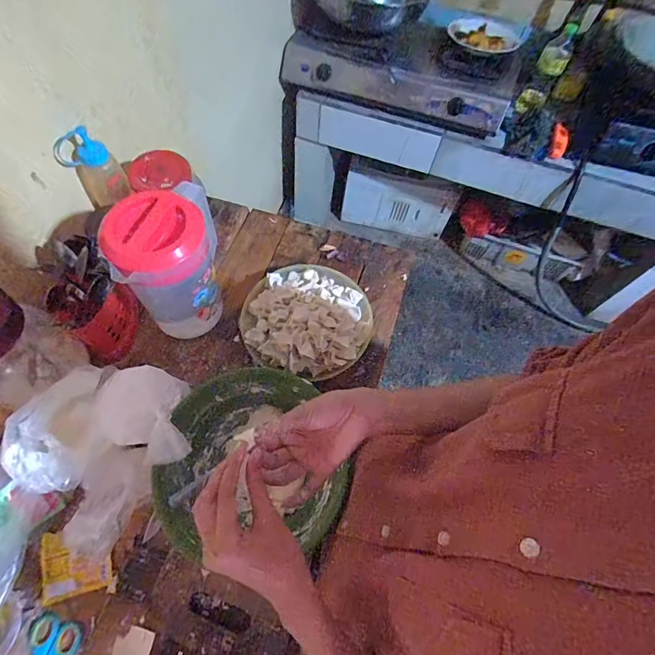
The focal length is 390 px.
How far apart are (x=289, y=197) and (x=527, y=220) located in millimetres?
995

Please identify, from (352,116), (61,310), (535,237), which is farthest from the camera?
(535,237)

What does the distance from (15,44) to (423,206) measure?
149.5cm

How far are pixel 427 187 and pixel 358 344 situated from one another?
121.6 cm

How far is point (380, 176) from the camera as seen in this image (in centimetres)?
159.6

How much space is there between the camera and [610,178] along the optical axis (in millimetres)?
1281

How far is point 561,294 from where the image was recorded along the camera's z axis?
1.824 m

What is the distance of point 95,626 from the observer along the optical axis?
0.472 m

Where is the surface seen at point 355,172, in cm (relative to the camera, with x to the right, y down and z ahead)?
(11.0, -63.5, 157.8)

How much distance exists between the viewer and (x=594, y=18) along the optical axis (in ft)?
4.326

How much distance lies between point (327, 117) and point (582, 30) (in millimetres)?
913

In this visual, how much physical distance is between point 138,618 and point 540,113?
1735 millimetres

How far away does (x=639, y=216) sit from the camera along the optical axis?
1369 mm

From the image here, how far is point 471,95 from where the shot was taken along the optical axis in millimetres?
1229

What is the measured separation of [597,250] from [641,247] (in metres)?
0.131

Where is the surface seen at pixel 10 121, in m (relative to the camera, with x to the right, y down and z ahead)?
(-0.454, -0.295, 0.525)

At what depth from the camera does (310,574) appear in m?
0.343

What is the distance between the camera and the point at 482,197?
1.643m

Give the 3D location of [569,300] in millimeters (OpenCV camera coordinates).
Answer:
(1099, -126, 1839)

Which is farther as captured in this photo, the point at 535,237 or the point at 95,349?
the point at 535,237

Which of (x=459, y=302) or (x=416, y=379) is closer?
(x=416, y=379)

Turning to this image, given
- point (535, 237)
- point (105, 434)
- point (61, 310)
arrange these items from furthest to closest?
1. point (535, 237)
2. point (61, 310)
3. point (105, 434)

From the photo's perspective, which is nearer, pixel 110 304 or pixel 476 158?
pixel 110 304
